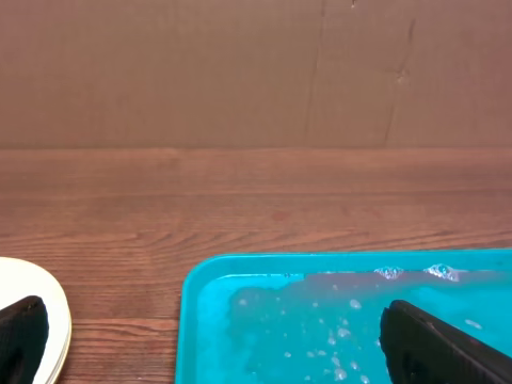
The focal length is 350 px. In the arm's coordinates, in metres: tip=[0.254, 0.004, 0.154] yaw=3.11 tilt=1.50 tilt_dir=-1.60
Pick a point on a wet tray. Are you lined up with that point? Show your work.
Wet tray: at (282, 310)
Going straight down, the gripper lands: below the picture
Error right in the picture ≈ 0.060 m
Error up in the picture ≈ 0.144 m
Picture right, in the arm's axes = (cos(yaw), sin(yaw)) = (cos(3.11), sin(3.11)) = (-1.000, 0.032)
Picture up, in the arm's axes = (-sin(yaw), cos(yaw)) = (-0.032, -1.000)
Move = error right × picture right + error up × picture up = 0.060 × (-1.000, 0.032) + 0.144 × (-0.032, -1.000) = (-0.065, -0.142) m
Target = tip + move = (0.254, 0.004) + (-0.065, -0.142) = (0.189, -0.138) m
Distance to move = √((-0.065)² + (-0.142)²) = 0.156 m
Lined up (within 0.02 m)? 0.156 ≥ 0.02, so no
